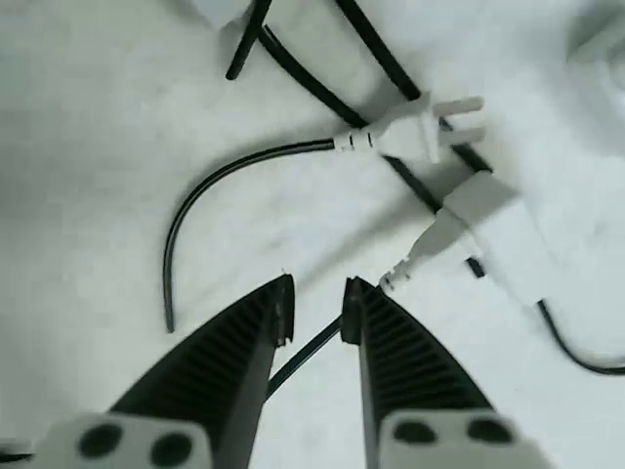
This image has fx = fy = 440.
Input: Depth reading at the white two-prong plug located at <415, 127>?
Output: The white two-prong plug located at <415, 127> is at a depth of 15.6 cm.
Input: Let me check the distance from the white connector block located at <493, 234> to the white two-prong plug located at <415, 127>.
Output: A string stretched from the white connector block located at <493, 234> to the white two-prong plug located at <415, 127> would measure 4.7 cm.
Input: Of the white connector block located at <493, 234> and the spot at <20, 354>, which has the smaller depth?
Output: Comparing the white connector block located at <493, 234> with the spot at <20, 354>, the nearer to the camera is the white connector block located at <493, 234>.
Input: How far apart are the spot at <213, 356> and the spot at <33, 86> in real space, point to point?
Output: Between the spot at <213, 356> and the spot at <33, 86>, the distance is 12.9 cm.
